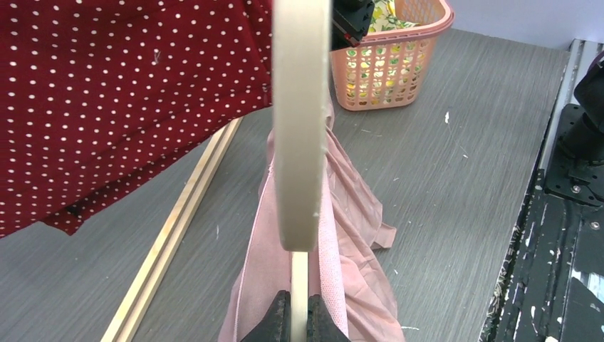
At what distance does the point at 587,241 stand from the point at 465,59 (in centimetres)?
30.2

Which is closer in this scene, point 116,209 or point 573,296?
point 573,296

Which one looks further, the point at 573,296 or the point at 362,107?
the point at 362,107

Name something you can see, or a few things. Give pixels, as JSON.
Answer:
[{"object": "wooden hanger", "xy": [300, 121]}]

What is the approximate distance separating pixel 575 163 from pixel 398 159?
0.739ft

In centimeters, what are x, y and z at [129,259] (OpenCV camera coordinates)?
(-24.7, 12.4, 43.8)

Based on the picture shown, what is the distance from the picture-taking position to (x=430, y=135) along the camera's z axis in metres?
0.45

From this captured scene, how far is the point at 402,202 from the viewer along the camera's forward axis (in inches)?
16.51

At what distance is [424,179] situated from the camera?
427mm

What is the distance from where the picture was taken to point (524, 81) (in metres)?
0.46

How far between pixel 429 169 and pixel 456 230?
0.293 feet

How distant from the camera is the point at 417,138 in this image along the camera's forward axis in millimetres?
450

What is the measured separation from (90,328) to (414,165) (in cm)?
49.7

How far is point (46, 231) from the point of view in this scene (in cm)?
47.1

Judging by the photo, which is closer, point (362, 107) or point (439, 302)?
point (439, 302)

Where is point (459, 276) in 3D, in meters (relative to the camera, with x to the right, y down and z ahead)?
(0.194, 0.128, 0.376)

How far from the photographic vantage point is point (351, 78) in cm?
43.2

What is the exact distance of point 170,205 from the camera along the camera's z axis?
462mm
